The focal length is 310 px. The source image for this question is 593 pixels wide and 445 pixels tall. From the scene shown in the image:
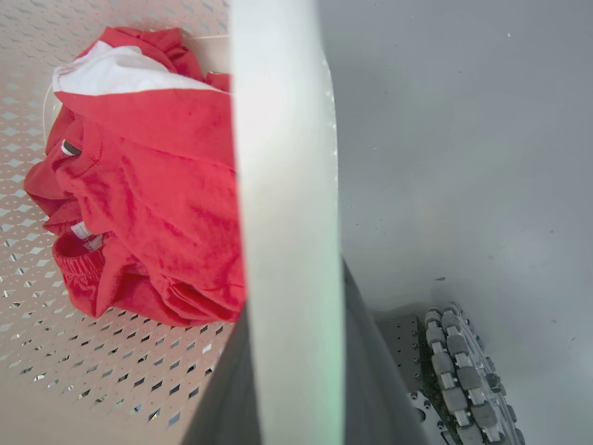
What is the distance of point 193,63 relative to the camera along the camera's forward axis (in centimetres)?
25.5

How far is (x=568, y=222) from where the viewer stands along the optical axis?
10.07 inches

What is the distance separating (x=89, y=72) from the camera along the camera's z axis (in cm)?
20.0

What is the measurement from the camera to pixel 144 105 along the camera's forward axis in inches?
7.53

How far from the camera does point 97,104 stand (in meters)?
0.20

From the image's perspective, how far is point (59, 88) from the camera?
205 millimetres

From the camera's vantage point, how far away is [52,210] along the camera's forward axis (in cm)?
28.5

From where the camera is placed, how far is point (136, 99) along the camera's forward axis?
0.19 metres
